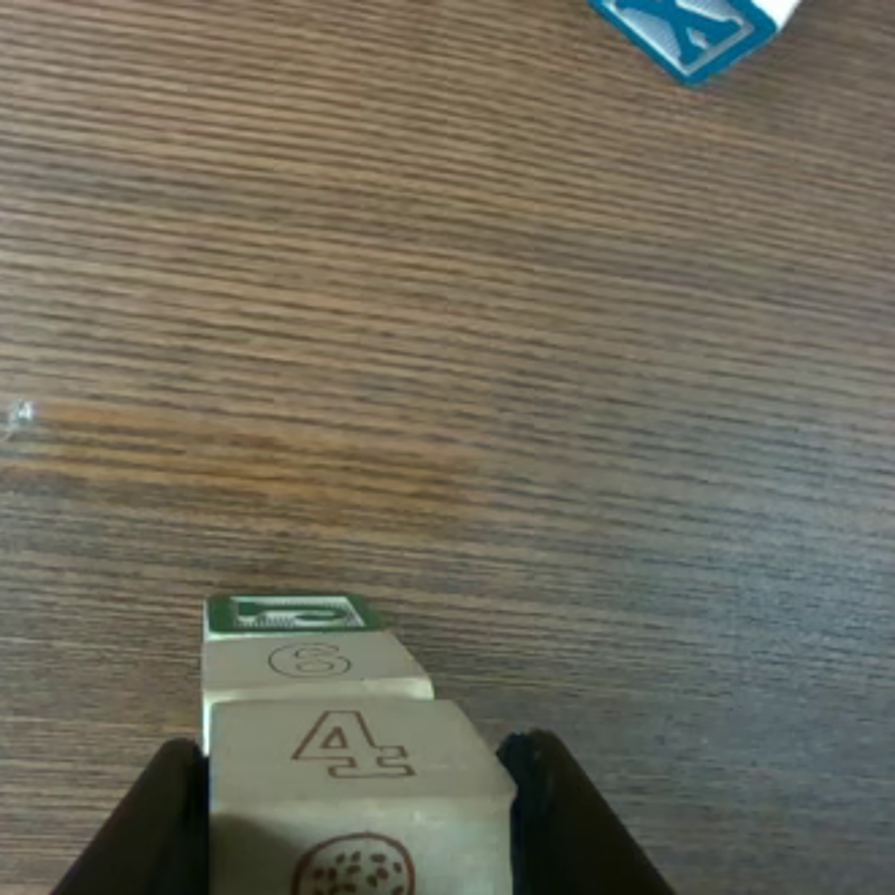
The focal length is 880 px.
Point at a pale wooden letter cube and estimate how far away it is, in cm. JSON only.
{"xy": [364, 790], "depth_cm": 8.4}
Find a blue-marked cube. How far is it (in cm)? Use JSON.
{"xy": [695, 25], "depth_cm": 16.1}
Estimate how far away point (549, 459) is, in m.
0.18
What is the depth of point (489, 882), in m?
0.08
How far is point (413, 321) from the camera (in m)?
0.17
